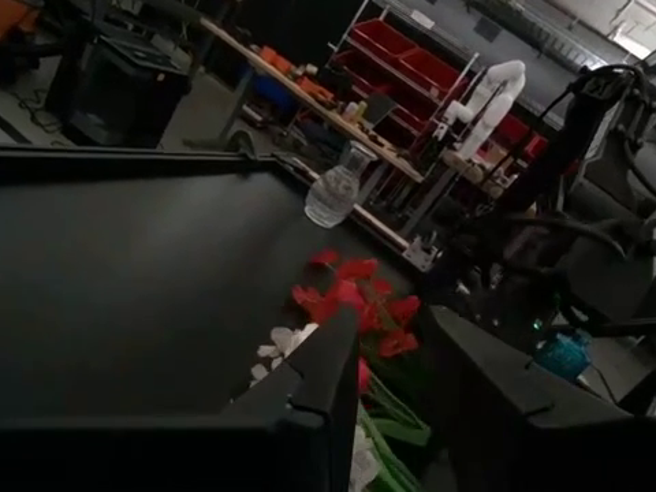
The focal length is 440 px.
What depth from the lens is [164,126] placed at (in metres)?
2.59

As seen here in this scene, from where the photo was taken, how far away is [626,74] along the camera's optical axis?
0.48m

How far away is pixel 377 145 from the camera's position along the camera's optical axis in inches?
109.03

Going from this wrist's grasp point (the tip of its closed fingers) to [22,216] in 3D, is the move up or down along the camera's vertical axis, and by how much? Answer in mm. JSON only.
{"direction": "up", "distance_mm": 43}

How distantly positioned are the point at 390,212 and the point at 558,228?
10.888 ft

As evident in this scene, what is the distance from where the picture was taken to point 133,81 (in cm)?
217.9

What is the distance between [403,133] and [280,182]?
3094 millimetres

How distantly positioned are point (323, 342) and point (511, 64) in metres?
2.75

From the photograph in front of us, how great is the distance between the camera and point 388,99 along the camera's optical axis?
11.694 ft

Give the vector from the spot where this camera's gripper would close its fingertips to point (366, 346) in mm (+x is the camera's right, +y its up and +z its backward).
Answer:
(22, -78, -320)

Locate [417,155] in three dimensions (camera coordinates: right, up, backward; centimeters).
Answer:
(62.5, 63.3, -306.3)

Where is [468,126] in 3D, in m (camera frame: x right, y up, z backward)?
(0.837, 0.714, -2.603)

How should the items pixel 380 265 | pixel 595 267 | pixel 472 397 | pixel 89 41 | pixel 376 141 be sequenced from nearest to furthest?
pixel 472 397, pixel 595 267, pixel 380 265, pixel 89 41, pixel 376 141

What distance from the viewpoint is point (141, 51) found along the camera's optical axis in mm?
2355

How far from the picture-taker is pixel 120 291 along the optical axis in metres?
0.34

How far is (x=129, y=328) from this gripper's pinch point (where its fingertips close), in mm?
262

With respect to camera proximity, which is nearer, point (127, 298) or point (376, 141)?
point (127, 298)

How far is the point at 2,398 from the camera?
231mm

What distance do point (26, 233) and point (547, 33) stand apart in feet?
16.25

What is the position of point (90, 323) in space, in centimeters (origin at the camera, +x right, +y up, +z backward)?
(-15.8, -5.2, -30.2)

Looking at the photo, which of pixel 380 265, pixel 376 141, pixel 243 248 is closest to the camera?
pixel 243 248

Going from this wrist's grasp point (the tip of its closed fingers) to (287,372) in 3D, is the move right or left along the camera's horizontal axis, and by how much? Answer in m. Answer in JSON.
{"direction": "left", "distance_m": 0.023}

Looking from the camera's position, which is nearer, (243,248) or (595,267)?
(595,267)

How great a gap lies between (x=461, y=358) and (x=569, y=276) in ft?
0.96

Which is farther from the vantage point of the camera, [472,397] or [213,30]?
[213,30]

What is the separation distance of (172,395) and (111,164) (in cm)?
28.8

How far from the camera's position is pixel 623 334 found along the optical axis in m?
0.67
